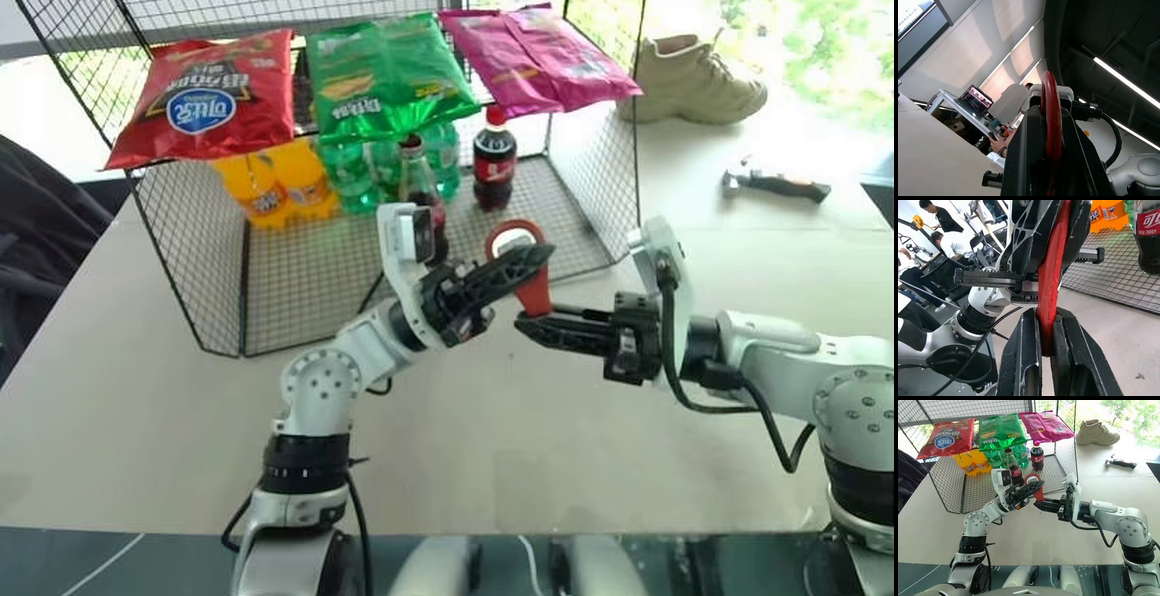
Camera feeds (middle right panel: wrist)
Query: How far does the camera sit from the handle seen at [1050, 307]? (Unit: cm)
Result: approximately 7.2 cm
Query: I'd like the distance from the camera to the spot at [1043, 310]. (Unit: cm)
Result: approximately 7.3 cm
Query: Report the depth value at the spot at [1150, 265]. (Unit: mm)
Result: approximately 242 mm
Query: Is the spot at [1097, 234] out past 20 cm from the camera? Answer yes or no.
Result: yes
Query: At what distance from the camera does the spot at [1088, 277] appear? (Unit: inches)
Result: approximately 13.1 in
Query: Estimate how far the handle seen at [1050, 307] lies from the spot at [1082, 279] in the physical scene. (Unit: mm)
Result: approximately 294 mm
